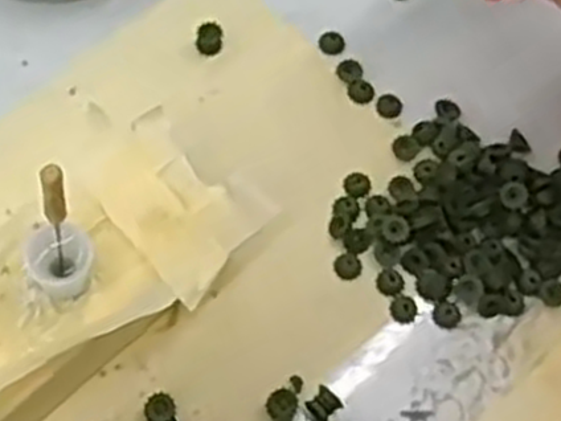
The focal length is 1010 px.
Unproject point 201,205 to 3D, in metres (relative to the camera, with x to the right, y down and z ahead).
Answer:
(-0.018, -0.001, 0.233)

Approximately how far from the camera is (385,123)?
0.929 ft

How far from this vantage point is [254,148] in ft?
0.91

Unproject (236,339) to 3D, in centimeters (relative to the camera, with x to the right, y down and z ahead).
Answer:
(-1.1, 3.3, 25.7)

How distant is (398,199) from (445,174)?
1.4 cm

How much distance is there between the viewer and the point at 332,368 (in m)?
0.26

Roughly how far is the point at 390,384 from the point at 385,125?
7.2cm

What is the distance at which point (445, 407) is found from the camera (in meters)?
0.26

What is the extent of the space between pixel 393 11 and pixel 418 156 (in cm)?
4.6

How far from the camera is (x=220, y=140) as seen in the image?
10.84 inches

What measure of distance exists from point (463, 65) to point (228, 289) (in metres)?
0.09

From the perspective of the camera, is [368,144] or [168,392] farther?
[368,144]

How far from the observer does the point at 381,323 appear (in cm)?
26.3

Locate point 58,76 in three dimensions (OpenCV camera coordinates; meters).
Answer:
(-0.062, -0.038, 0.278)

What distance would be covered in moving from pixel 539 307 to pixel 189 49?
11.7 centimetres

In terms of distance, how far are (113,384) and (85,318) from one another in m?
0.03

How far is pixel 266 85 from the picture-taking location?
0.28 metres

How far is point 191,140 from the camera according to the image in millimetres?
274

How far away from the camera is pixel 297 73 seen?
286 mm
